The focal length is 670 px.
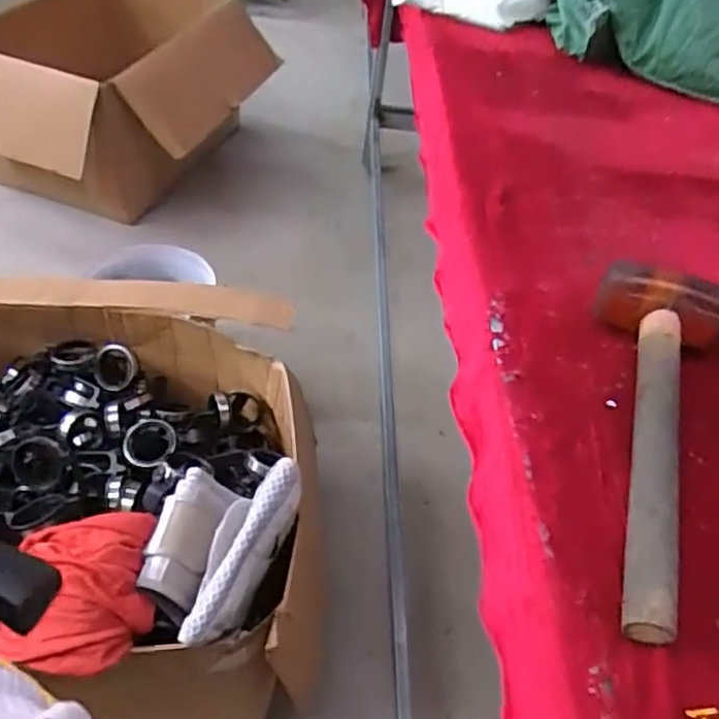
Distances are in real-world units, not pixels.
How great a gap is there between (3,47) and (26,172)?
0.37 m

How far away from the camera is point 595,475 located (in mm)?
459

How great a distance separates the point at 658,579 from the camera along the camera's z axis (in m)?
0.39

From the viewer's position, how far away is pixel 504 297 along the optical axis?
1.972 feet

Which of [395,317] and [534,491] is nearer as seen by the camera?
[534,491]

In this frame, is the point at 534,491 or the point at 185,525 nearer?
the point at 534,491

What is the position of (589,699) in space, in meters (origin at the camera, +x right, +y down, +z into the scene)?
(0.126, 0.187, 0.365)

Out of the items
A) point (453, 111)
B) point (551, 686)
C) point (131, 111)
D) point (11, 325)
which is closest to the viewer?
point (551, 686)

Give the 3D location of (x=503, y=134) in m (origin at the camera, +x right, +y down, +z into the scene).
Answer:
(0.176, -0.274, 0.840)

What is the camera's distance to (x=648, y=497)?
43.0 centimetres

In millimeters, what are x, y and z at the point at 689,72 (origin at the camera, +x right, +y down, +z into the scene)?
(447, -388, 941)

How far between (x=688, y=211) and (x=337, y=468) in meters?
0.93

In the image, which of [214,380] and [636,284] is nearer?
[636,284]

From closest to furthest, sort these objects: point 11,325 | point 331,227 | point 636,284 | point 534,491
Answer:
point 534,491 < point 636,284 < point 11,325 < point 331,227

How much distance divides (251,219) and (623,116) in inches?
51.42

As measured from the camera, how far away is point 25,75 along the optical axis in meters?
1.52

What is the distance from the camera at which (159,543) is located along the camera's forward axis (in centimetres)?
73.5

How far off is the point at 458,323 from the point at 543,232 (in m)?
0.13

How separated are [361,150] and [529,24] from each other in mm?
1221

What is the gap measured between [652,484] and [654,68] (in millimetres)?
734

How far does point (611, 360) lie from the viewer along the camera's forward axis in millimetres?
559

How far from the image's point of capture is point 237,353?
1052 mm

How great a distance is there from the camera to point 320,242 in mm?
1914
